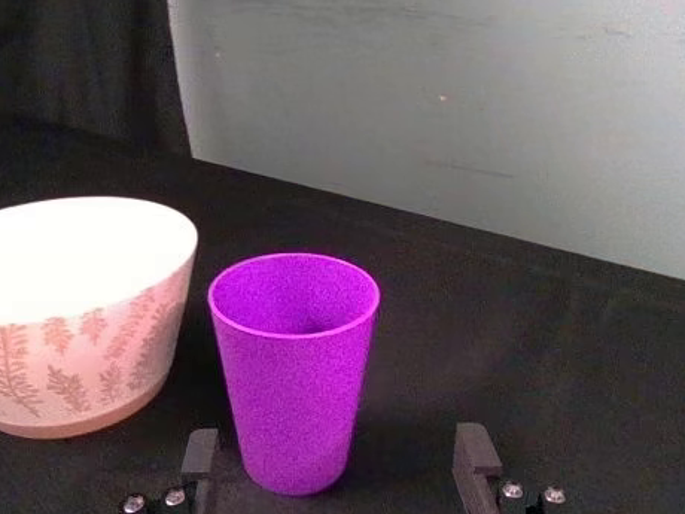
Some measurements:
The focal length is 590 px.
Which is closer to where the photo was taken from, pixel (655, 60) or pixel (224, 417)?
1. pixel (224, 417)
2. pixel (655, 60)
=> 1. pixel (224, 417)
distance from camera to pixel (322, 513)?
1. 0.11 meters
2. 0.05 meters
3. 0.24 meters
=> 3. 0.24 meters
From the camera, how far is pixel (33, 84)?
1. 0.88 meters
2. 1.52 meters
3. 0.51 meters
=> 1. 0.88 meters
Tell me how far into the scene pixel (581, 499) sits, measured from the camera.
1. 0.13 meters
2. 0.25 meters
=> 2. 0.25 meters
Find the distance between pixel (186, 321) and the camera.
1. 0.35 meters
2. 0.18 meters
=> 1. 0.35 meters
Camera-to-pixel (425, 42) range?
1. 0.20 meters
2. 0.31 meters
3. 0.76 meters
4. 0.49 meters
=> 3. 0.76 meters
